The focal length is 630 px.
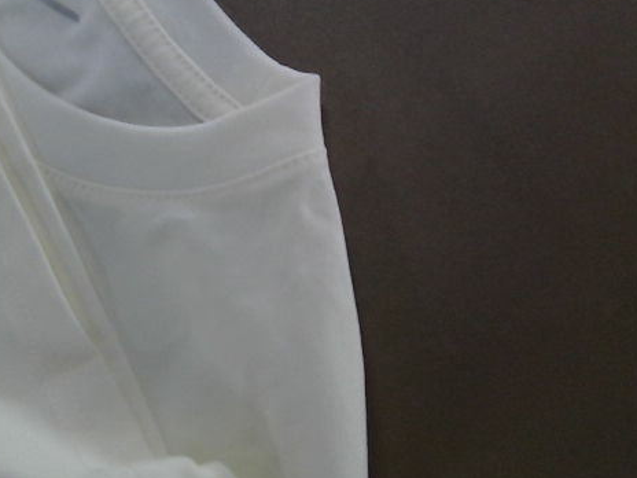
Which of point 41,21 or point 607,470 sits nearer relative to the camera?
point 607,470

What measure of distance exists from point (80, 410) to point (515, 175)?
0.487ft

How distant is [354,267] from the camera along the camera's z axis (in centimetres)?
18.9

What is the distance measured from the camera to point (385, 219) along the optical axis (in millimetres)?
191

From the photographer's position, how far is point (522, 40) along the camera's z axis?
0.19 m

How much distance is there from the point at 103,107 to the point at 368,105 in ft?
0.27

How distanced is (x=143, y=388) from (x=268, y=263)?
2.13 inches

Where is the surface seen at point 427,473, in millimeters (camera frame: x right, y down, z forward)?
(31, 67, 181)

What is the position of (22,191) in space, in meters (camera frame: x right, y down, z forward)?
(-0.092, -0.015, 0.193)

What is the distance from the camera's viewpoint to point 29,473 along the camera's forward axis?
181 mm

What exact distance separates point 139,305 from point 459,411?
0.325ft

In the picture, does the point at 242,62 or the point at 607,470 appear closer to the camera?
the point at 607,470

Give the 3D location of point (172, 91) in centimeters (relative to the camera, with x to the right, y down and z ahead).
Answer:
(-4.6, -4.6, 19.7)

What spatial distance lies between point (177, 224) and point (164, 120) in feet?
0.11

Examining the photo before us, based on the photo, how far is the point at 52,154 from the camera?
192 millimetres

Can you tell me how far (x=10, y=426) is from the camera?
0.19 meters

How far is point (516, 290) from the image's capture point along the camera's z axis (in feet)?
0.61

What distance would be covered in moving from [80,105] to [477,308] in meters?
0.13

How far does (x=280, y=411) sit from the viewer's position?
0.594ft

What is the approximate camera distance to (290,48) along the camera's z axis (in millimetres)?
199
